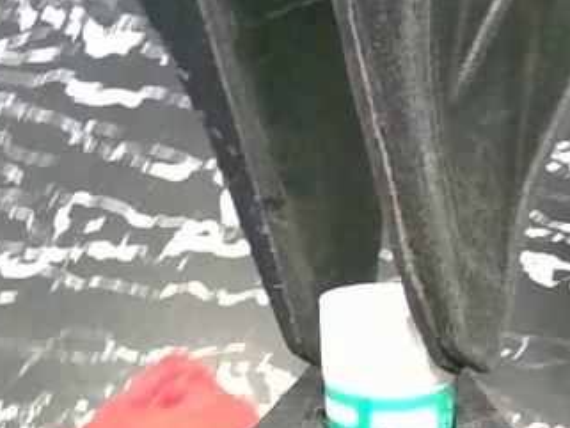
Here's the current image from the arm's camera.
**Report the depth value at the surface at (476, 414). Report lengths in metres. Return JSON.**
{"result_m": 0.109}

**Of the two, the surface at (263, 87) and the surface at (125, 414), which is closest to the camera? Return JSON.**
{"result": "surface at (263, 87)"}

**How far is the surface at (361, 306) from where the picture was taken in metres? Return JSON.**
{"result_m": 0.105}

